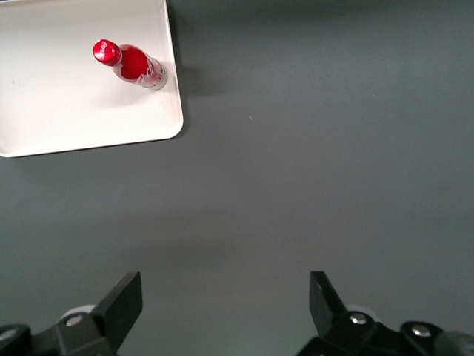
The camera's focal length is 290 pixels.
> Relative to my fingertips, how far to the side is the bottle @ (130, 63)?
14.1 centimeters to the left
